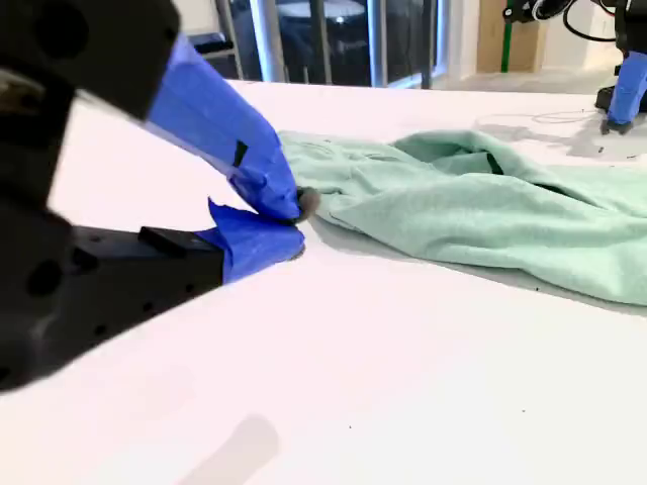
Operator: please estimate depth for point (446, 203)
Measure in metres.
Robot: approx. 0.11 metres
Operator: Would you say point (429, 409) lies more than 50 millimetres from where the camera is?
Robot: yes
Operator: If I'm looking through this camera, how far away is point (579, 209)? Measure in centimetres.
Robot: approx. 10 centimetres
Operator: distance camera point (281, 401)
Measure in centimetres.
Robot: approx. 8 centimetres
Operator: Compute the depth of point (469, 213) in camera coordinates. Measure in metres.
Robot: approx. 0.11 metres
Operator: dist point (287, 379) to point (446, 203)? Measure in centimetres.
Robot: approx. 6 centimetres
